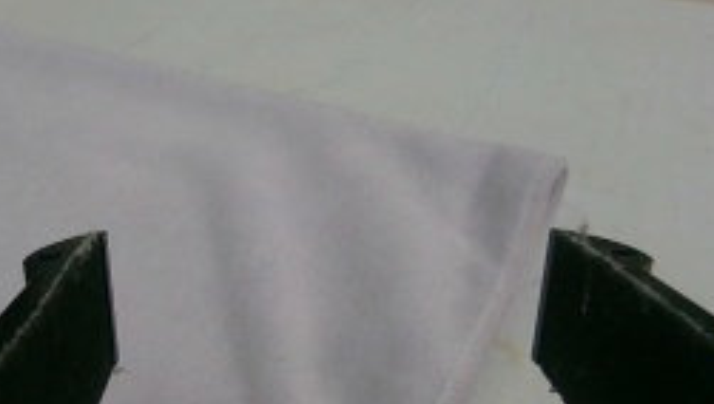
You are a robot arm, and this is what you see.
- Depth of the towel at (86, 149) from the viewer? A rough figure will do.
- About 11 in
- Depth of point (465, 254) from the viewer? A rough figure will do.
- About 9 in
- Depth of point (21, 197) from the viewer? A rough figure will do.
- About 10 in
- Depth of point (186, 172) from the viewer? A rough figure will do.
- About 10 in
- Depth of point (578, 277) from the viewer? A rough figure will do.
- About 4 in
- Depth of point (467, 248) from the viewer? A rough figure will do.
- About 9 in
